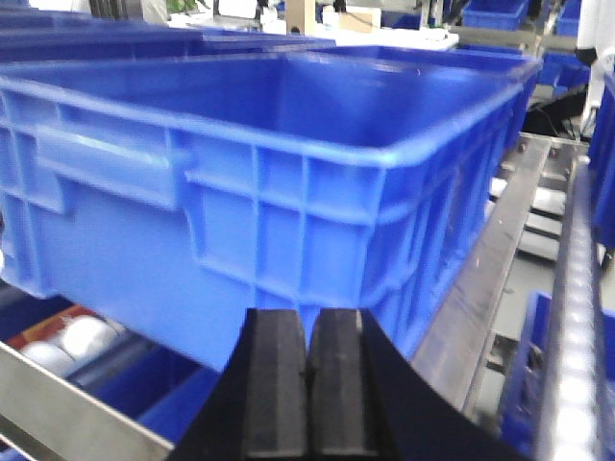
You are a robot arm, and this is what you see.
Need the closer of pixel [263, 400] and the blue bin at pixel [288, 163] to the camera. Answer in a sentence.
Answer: Pretty sure it's pixel [263, 400].
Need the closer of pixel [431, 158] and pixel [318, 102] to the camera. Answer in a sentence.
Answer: Pretty sure it's pixel [431, 158].
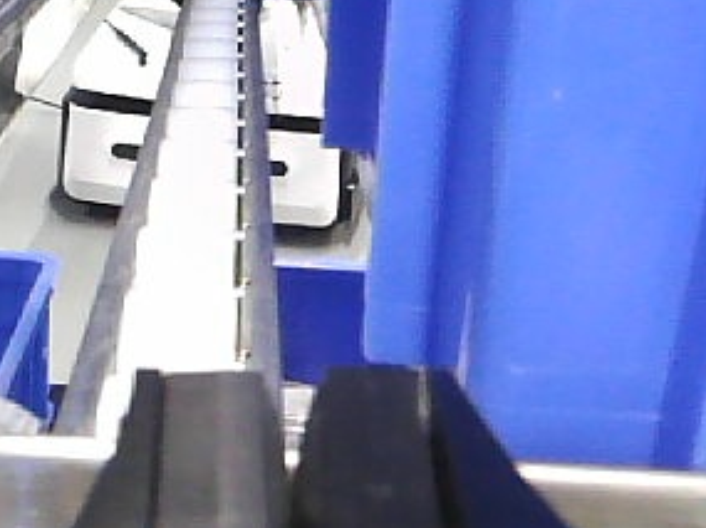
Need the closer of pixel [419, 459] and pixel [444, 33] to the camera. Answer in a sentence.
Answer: Pretty sure it's pixel [419, 459].
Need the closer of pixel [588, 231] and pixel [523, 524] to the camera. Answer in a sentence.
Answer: Pretty sure it's pixel [523, 524].
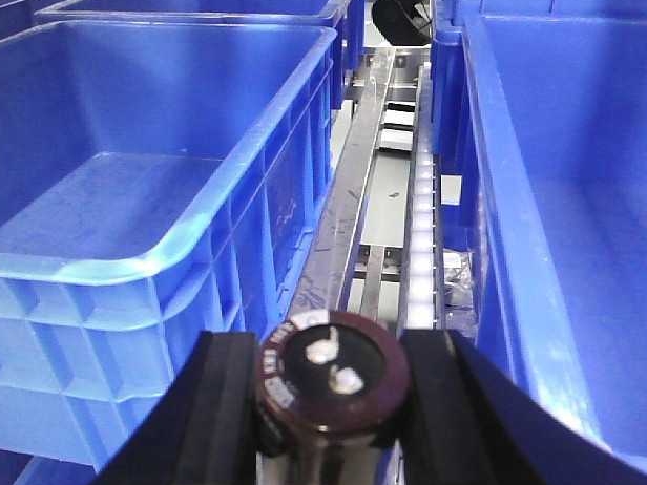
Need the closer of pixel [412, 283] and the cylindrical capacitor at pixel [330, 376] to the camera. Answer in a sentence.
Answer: Pretty sure it's the cylindrical capacitor at pixel [330, 376].
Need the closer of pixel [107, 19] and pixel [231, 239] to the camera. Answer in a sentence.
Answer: Pretty sure it's pixel [231, 239].
